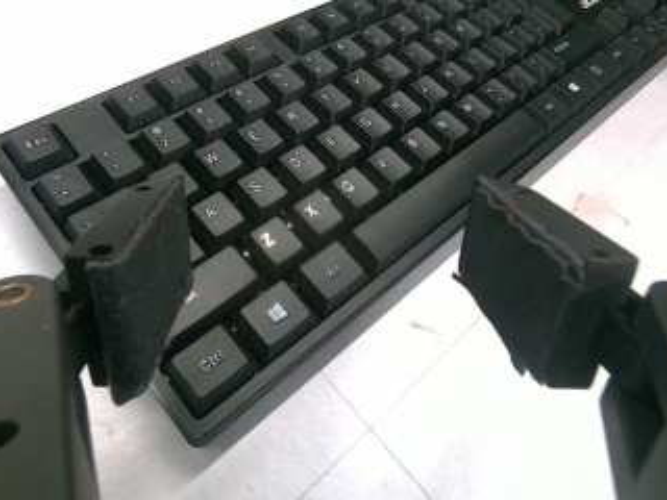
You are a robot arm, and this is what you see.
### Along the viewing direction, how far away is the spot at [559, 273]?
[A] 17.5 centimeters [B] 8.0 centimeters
[B] 8.0 centimeters

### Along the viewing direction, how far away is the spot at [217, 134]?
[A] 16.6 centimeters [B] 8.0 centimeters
[A] 16.6 centimeters

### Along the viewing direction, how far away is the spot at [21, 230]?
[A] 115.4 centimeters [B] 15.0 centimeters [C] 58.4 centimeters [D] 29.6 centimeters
[B] 15.0 centimeters

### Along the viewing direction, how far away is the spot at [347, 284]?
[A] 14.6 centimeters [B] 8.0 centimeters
[A] 14.6 centimeters

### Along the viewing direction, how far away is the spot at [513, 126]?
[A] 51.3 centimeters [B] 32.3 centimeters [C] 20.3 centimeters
[C] 20.3 centimeters

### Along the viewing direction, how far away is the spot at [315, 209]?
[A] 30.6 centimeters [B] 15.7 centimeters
[B] 15.7 centimeters

